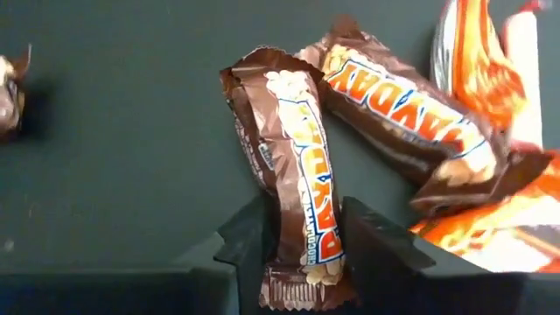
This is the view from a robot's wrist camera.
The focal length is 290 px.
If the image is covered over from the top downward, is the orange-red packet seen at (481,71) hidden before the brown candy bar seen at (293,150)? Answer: Yes
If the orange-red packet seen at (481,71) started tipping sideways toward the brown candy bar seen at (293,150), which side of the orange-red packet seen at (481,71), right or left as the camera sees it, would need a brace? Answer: Left
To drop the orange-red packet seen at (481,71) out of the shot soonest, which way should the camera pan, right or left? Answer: Left
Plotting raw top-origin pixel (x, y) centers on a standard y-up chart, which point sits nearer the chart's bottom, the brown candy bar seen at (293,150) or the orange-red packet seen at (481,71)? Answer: The orange-red packet
